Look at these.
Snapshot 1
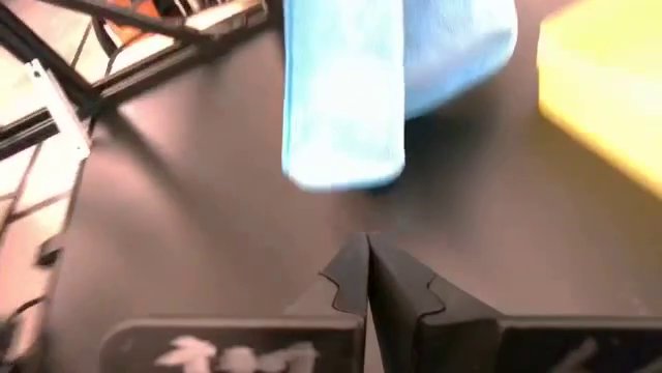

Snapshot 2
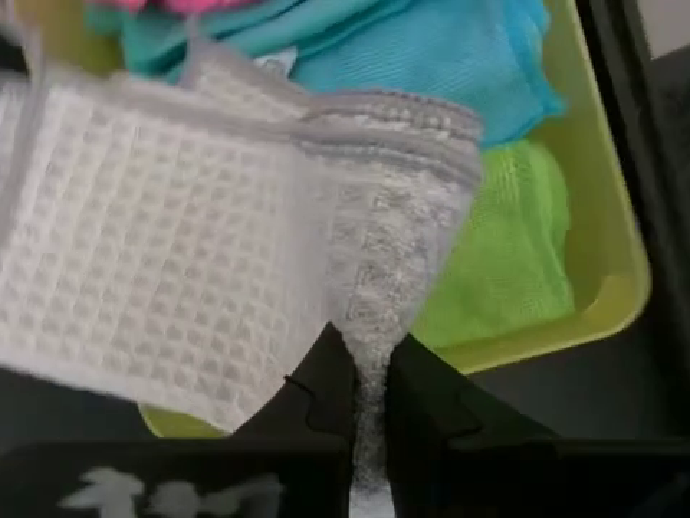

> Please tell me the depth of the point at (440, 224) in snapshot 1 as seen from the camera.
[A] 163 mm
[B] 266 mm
B
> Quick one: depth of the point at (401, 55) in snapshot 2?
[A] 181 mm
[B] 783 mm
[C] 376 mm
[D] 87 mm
A
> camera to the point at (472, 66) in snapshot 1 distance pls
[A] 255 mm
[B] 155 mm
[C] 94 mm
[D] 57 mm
A
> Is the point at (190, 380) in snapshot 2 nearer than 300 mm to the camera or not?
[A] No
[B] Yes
B
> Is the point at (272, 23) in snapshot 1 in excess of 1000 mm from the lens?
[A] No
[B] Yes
A
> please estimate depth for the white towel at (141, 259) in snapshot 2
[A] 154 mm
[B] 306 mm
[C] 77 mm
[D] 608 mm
A
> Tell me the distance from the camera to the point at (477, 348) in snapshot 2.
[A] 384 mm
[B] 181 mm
B
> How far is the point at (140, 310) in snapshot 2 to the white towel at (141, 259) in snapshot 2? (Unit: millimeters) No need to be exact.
17 mm
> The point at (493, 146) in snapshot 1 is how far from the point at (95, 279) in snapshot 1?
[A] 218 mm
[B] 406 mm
B
